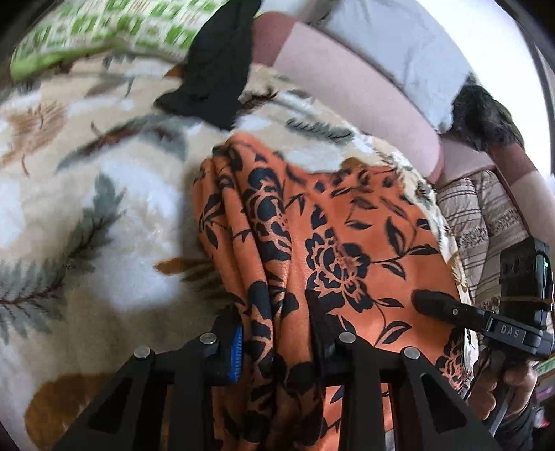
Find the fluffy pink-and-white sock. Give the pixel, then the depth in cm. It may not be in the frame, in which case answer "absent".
absent
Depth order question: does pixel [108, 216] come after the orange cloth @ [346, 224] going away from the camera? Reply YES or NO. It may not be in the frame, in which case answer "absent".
NO
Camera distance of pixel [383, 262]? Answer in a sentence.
In camera coordinates, pixel [383, 262] has a depth of 17 cm.
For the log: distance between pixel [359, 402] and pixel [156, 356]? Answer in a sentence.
As the crow flies, pixel [359, 402] to pixel [156, 356] is 7 cm.
